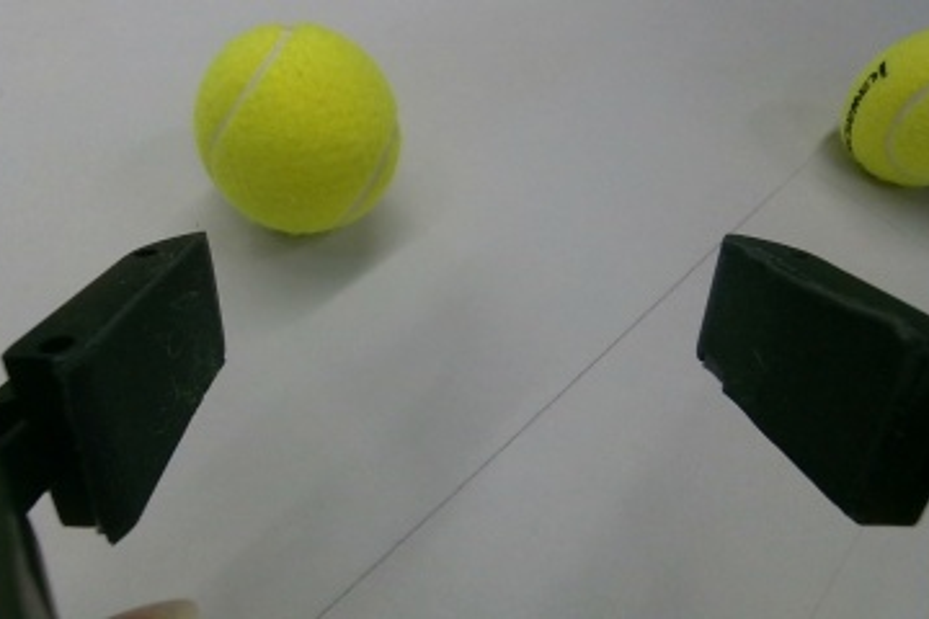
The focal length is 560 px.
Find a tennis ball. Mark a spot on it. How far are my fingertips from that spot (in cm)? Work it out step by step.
Where the fingertips would meet: at (450, 285), depth ≈ 10.8 cm
Tennis ball: at (295, 107), depth ≈ 15.7 cm
Ahead = object depth − fingertip depth = 15.7 − 10.8 = 4.9 cm
Right of the fingertips ≈ -4.1 cm
Down from the fingertips ≈ -5.2 cm
Total distance = √(ahead² + right² + down²) = √(4.9² + (-4.1)² + (-5.2)²) = 8.2 cm
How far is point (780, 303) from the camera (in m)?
0.080
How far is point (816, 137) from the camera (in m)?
0.277
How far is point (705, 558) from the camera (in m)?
0.163
